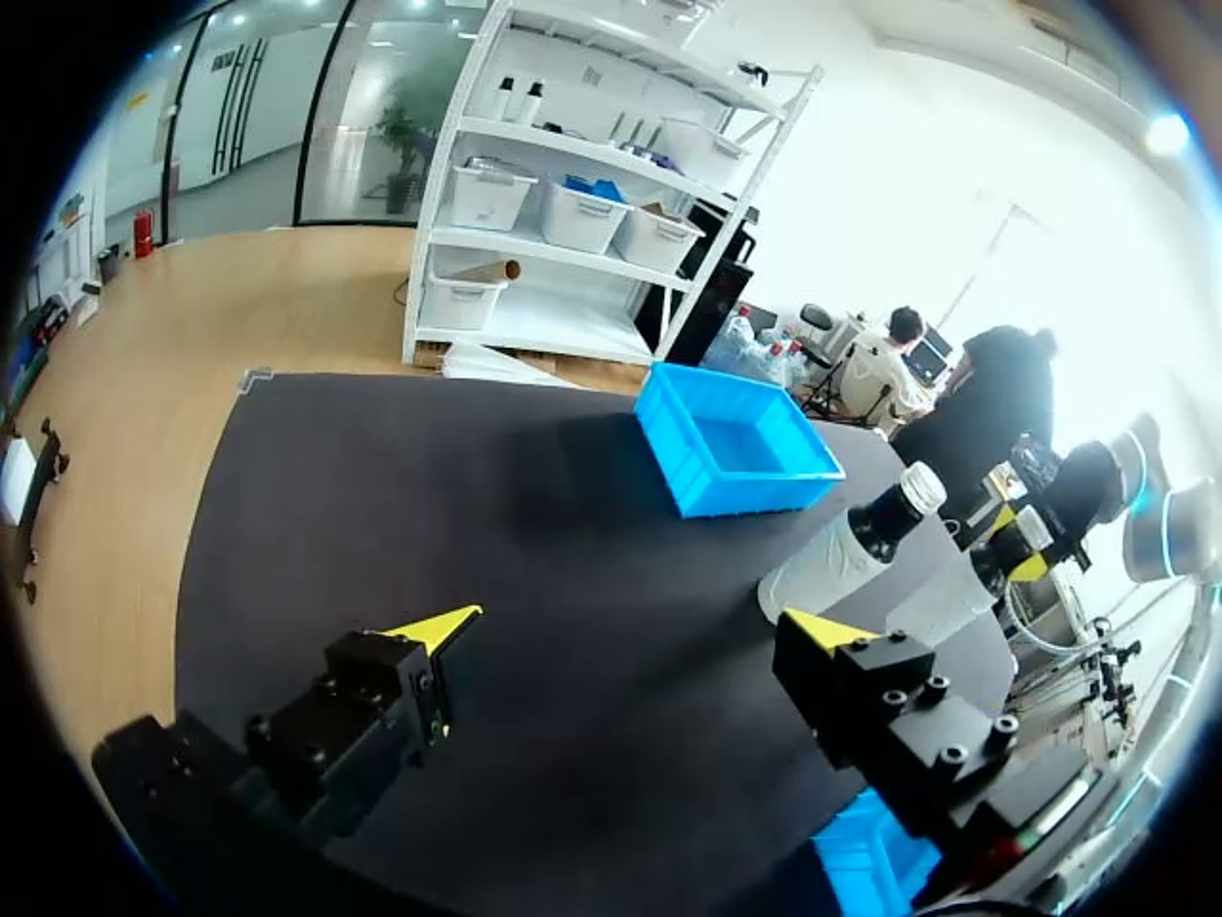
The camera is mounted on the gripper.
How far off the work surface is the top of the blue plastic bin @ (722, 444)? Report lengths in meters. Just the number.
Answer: 0.071
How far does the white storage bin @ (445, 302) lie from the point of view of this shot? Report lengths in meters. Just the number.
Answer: 1.285
